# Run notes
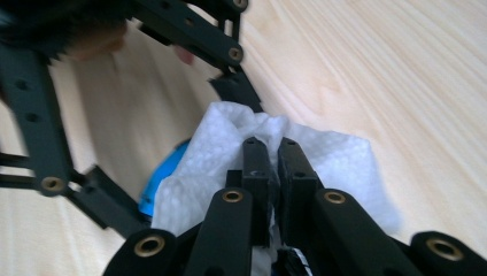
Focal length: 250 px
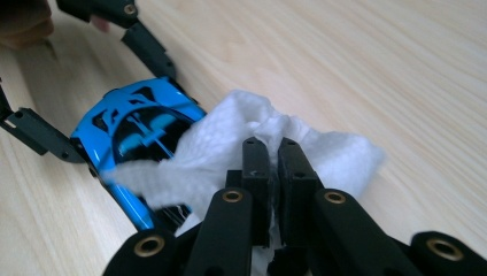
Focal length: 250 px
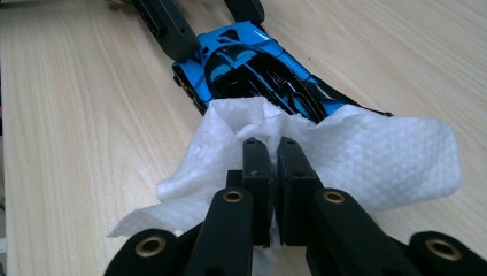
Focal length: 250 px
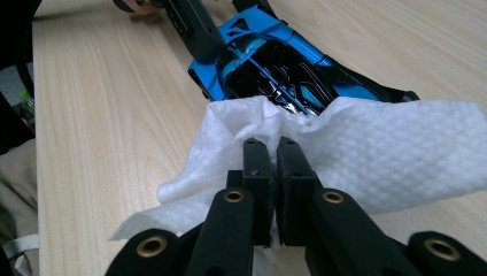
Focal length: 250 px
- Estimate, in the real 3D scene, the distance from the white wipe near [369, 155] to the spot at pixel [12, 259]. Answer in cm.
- Around 27.9 cm.
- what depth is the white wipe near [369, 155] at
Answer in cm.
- The white wipe near [369, 155] sits about 8.4 cm away.
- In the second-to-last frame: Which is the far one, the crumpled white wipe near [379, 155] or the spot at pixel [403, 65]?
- The spot at pixel [403, 65] is farther.
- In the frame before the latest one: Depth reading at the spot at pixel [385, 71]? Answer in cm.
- 17.9 cm or so.
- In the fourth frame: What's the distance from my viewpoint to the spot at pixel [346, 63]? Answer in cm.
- It's roughly 18.5 cm from the lens.
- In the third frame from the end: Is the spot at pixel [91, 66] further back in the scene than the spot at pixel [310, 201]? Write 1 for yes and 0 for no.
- 1
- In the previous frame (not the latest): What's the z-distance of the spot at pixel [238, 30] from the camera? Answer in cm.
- Roughly 17.6 cm from the viewpoint.
